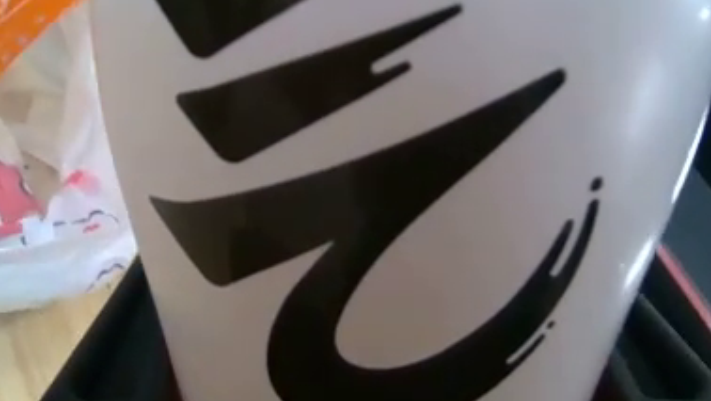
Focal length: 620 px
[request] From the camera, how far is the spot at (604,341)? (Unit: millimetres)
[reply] 74 millimetres, roughly.
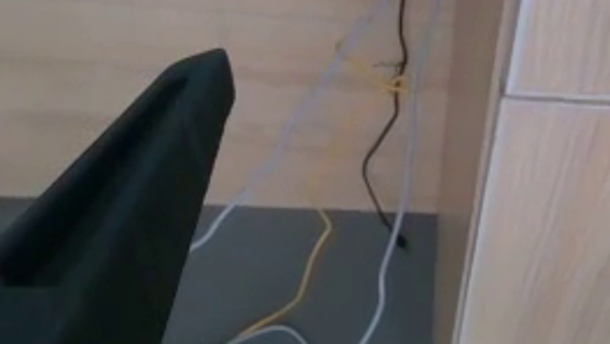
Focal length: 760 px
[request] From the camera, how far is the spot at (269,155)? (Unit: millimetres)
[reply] 1243 millimetres, roughly.
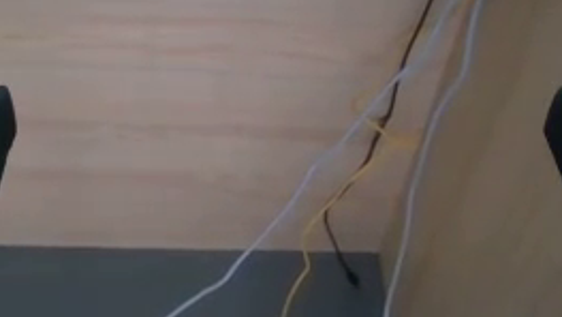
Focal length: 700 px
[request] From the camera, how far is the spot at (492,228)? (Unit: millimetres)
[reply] 851 millimetres, roughly.
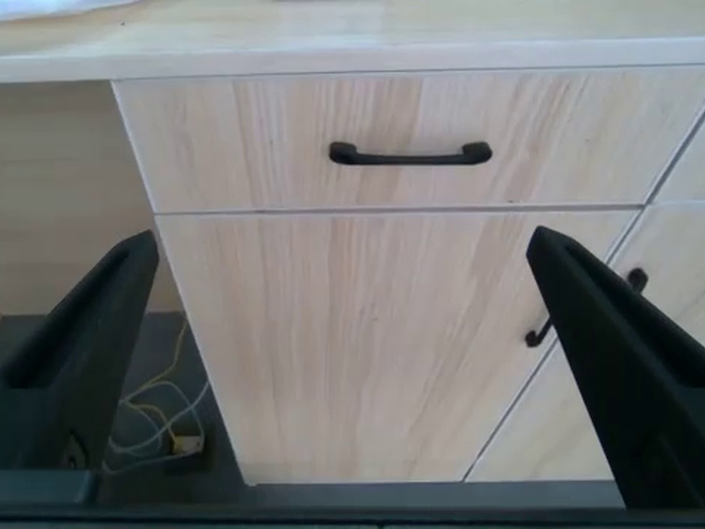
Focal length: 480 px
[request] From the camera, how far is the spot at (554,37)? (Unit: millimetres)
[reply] 377 millimetres, roughly.
